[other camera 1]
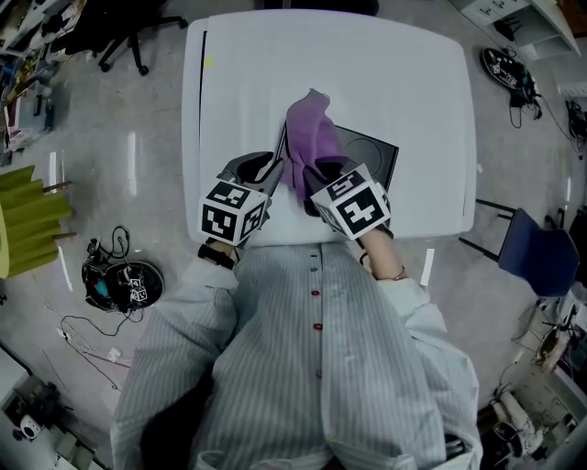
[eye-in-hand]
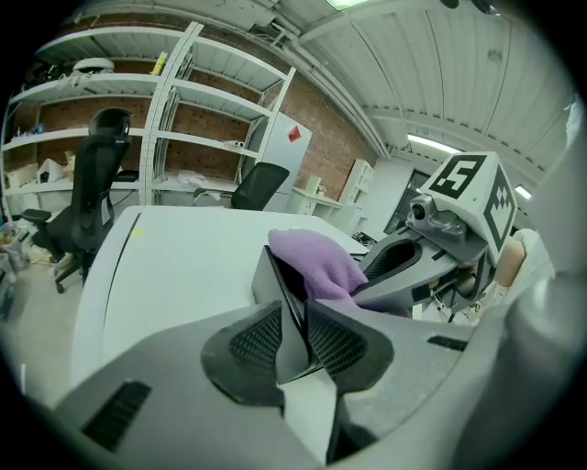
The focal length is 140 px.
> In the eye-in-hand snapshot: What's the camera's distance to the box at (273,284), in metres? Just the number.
0.15
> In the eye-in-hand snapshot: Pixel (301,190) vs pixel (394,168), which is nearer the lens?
pixel (301,190)
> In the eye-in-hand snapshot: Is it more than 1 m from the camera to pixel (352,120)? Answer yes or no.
Yes.
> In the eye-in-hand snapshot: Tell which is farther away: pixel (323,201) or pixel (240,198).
pixel (323,201)
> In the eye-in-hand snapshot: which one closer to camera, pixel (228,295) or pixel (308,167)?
pixel (228,295)
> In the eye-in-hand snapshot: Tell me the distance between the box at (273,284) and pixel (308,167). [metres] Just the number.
2.72
